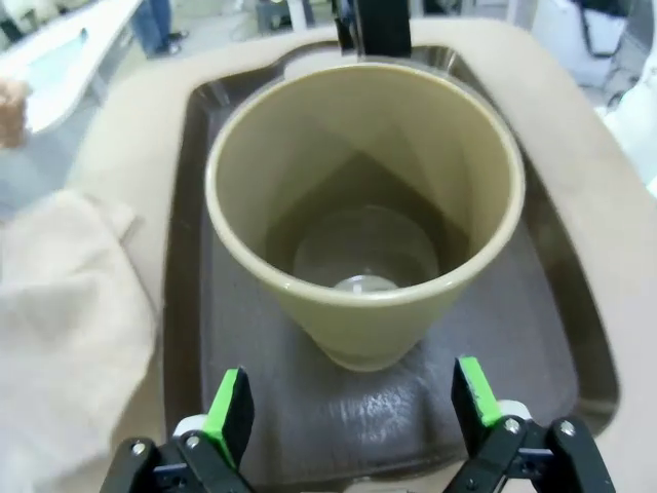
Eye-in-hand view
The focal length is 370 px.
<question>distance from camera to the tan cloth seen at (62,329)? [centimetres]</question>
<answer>About 26 centimeters.</answer>
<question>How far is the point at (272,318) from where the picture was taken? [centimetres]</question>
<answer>Somewhere near 25 centimeters.</answer>
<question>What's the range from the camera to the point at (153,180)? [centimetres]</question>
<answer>I'd estimate 32 centimeters.</answer>
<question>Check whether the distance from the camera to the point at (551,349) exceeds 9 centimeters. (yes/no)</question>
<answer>Yes</answer>
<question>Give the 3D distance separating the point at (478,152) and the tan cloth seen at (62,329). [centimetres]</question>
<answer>Estimated: 33 centimeters.</answer>
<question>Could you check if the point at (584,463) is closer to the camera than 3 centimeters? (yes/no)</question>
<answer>No</answer>
